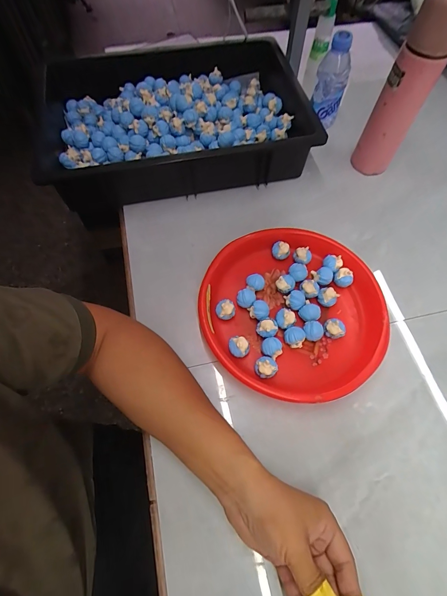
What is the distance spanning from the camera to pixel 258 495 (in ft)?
0.970

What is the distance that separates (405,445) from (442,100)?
0.704m

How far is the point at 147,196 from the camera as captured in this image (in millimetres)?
519

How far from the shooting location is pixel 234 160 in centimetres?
48.4

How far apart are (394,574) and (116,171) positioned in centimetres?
58.6

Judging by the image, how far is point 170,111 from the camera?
1.771ft

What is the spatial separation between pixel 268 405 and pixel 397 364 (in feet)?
0.606

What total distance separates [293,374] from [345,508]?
6.14 inches

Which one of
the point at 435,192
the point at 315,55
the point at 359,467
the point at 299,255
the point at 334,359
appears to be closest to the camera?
the point at 359,467

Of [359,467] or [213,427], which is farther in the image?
[359,467]

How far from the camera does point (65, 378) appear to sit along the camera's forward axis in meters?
1.080

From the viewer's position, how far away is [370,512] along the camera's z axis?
0.353 m

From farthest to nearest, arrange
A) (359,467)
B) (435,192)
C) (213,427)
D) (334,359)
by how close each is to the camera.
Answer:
(435,192)
(334,359)
(359,467)
(213,427)

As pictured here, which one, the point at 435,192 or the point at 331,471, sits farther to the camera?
the point at 435,192

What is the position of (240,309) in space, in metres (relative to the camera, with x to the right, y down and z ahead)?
(0.025, 0.016, 0.449)

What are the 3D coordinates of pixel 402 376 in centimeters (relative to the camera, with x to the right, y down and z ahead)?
(23.8, 10.5, 41.6)

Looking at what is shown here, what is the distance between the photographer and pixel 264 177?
0.541m

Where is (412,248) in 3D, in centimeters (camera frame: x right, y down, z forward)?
(30.5, -8.1, 50.4)

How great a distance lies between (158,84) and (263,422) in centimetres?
60.0

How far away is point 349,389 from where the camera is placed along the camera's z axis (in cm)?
38.6

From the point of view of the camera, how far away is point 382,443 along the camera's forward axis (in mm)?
383

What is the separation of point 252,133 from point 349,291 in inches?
12.84

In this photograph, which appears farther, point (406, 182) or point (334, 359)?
point (406, 182)
